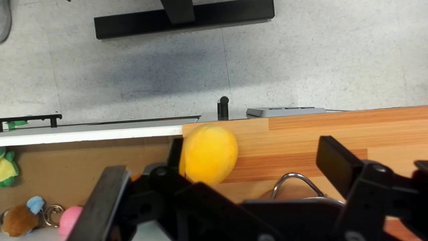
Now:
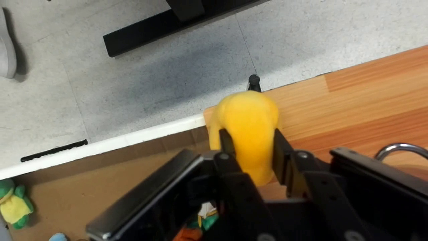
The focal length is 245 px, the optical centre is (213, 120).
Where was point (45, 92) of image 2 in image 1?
[23, 57]
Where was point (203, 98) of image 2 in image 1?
[178, 96]
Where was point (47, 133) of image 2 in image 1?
[17, 98]
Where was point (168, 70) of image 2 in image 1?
[151, 64]
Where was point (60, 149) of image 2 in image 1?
[32, 118]
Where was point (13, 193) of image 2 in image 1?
[4, 157]
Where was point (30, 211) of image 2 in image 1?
[16, 173]
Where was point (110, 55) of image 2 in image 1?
[97, 37]
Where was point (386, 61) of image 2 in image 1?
[307, 117]
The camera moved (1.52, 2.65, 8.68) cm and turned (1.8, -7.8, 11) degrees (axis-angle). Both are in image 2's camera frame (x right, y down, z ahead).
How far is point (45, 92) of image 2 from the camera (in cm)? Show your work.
In image 1: (23, 57)
Lens distortion: small
Without the rotation = (23, 57) rotated by (-1.8, 7.8, -11) degrees = (65, 101)
Parallax in x = 65 - 45 = 20 px
Pixels from centre = 65 - 213 = -148 px
Depth = (focal length * move right - pixels from centre * move ahead) / parallax = (245 * 1.52 - (-148) * 8.68) / 20 = (372.4 - (-1284.64)) / 20 = 1657.04 / 20 = 82.9 cm
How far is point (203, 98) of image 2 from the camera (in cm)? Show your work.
In image 1: (178, 96)
Lens distortion: small
Without the rotation = (178, 96) rotated by (-1.8, 7.8, -11) degrees = (208, 108)
Parallax in y = 108 - 98 = 10 px
Pixels from centre = 108 - 120 = -12 px
Depth = (focal length * move down - pixels from centre * move ahead) / parallax = (245 * 2.65 - (-12) * 8.68) / 10 = (649.25 - (-104.16)) / 10 = 753.41 / 10 = 75.3 cm
